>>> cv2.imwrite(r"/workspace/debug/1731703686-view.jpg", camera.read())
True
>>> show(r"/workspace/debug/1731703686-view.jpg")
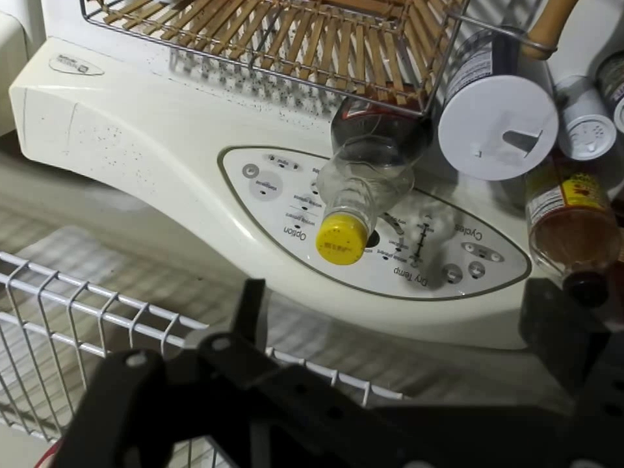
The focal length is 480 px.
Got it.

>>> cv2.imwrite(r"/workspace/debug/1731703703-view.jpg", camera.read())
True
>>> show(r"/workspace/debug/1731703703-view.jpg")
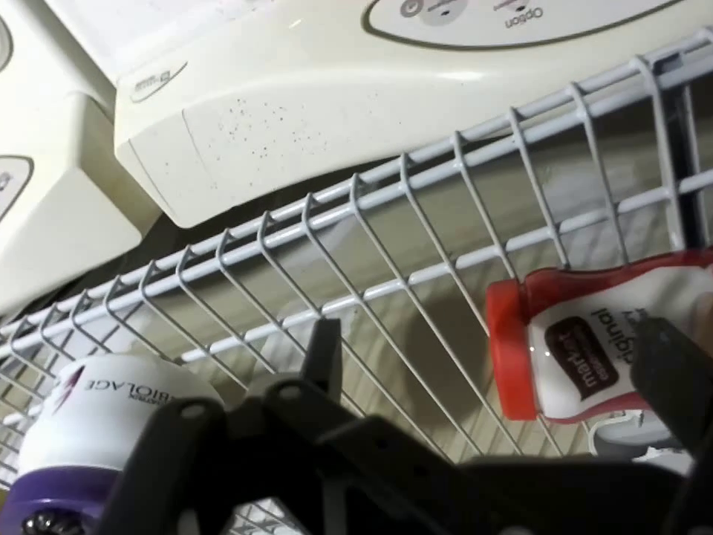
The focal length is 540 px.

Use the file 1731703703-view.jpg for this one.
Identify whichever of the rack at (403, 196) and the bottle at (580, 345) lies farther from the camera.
rack
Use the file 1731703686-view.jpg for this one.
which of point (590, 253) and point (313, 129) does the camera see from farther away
point (313, 129)
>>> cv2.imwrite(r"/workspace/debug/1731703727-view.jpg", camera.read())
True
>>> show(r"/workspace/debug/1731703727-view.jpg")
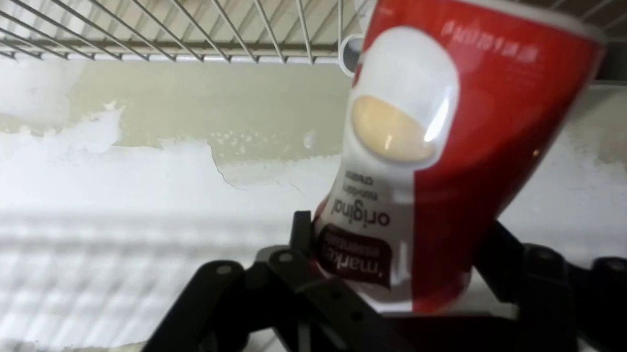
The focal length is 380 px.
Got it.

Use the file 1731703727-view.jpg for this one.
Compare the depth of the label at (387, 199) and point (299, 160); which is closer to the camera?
label at (387, 199)
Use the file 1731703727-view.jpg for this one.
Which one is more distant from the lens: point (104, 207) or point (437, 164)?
point (104, 207)
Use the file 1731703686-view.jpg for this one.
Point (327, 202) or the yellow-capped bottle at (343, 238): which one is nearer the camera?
yellow-capped bottle at (343, 238)
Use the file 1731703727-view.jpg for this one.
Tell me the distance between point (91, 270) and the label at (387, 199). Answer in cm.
36
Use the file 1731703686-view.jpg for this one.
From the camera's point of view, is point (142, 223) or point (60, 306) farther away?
point (142, 223)
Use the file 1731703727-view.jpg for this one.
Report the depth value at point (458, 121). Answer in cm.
11
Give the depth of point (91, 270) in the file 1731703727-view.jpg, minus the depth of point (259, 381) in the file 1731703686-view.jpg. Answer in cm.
28
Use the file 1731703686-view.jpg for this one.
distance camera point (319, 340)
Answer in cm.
77
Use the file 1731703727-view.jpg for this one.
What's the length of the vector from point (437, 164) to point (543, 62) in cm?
4
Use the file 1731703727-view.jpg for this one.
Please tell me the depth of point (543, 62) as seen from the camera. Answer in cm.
10
